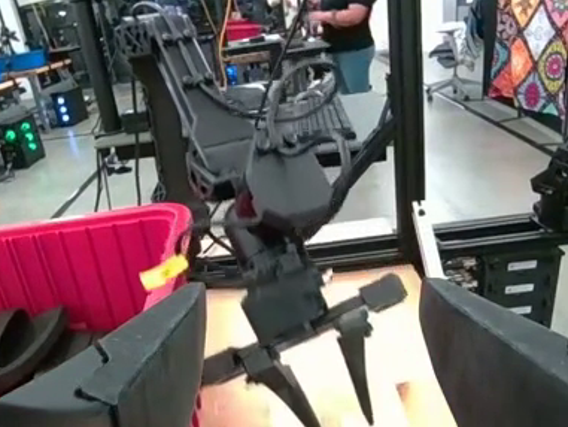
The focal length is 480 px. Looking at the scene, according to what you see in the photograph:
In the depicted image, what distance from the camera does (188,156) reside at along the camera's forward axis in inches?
17.41

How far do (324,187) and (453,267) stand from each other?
0.497 m

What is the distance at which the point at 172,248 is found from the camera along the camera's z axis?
455 millimetres

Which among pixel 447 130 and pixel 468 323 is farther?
pixel 447 130

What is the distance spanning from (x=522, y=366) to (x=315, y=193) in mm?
292

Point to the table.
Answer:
(306,47)

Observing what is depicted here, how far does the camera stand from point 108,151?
4.096ft

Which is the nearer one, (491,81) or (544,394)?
(544,394)

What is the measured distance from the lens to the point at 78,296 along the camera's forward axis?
22.65 inches

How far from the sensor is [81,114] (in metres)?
5.592

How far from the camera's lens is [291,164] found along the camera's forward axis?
0.366 meters

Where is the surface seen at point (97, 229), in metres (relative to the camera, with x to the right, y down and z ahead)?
(-0.216, 0.018, 0.549)

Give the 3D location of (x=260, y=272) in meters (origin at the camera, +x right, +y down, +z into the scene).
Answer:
(-0.018, 0.043, 0.354)

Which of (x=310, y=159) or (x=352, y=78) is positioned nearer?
(x=310, y=159)

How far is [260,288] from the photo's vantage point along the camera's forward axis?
1.137 feet

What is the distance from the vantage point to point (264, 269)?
0.358m

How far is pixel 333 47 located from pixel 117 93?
7.761 ft

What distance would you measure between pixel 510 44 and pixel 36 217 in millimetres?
3768
